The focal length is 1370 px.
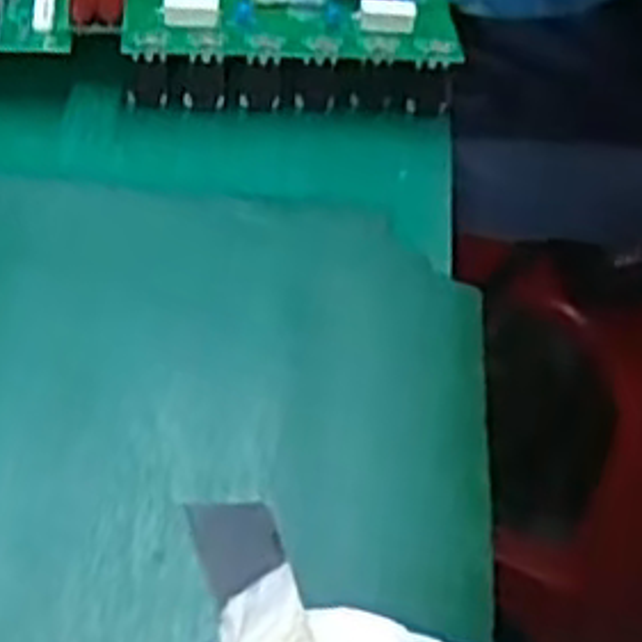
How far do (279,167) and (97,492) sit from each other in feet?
0.56

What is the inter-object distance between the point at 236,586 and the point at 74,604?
0.13 metres

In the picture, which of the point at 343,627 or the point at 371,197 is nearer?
the point at 343,627

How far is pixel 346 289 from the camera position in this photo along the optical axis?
484mm

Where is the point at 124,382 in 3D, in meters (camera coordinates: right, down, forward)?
(-0.063, 0.020, 0.439)

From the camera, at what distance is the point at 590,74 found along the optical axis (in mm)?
795

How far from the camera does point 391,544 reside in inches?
16.06

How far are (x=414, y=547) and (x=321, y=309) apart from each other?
102 mm

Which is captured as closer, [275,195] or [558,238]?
[275,195]

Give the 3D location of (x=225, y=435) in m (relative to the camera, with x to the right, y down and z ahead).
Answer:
(-0.030, 0.035, 0.426)

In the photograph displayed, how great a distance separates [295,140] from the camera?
1.779ft

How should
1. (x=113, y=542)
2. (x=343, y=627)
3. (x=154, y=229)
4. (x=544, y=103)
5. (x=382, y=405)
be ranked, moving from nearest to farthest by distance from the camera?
(x=343, y=627)
(x=113, y=542)
(x=382, y=405)
(x=154, y=229)
(x=544, y=103)

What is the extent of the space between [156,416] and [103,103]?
0.16 m

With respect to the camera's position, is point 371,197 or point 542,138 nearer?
point 371,197

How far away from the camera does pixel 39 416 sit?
1.395 ft

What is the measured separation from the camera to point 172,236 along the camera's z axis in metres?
0.50

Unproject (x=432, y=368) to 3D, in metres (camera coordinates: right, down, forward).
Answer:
(0.037, 0.016, 0.461)

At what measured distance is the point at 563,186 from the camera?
0.84 metres

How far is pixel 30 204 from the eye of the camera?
0.49 meters

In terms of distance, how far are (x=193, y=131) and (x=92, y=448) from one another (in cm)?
16.8

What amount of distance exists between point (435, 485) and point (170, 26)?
21.8 cm

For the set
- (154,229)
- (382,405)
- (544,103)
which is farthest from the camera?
(544,103)

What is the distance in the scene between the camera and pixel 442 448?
0.44 m
